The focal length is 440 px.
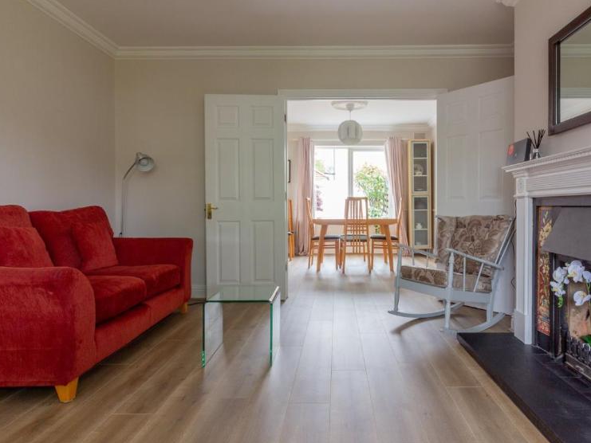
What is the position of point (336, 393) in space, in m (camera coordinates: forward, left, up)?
(2.18, -0.21, -0.85)

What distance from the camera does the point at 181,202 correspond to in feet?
15.3

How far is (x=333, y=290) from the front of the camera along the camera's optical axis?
4844 mm

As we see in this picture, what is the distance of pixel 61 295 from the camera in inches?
83.1

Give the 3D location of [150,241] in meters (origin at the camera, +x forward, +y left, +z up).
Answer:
(3.86, 1.21, -0.16)

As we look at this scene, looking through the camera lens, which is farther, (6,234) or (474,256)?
(474,256)

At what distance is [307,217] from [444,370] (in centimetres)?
589

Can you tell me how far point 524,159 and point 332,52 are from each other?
7.67 feet

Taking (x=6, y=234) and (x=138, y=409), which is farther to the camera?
(x=6, y=234)

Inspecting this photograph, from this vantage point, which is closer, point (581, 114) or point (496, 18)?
point (581, 114)

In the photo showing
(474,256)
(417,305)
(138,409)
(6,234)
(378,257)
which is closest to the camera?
(138,409)

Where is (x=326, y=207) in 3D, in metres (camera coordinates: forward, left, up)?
(8.81, -0.64, 0.28)

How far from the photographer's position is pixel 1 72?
10.6ft

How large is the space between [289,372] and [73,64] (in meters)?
3.30

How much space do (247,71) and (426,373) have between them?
11.3 ft

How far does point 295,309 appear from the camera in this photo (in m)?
3.97

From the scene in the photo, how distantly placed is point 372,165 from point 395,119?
1.13m

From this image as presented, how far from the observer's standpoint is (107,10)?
12.4 ft

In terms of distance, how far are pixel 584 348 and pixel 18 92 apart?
3994 mm

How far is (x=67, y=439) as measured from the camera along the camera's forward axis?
6.06 ft

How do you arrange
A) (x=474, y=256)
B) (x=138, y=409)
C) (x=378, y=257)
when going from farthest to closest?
(x=378, y=257)
(x=474, y=256)
(x=138, y=409)

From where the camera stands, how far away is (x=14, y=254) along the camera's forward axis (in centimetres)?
266

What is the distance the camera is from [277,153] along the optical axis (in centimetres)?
441
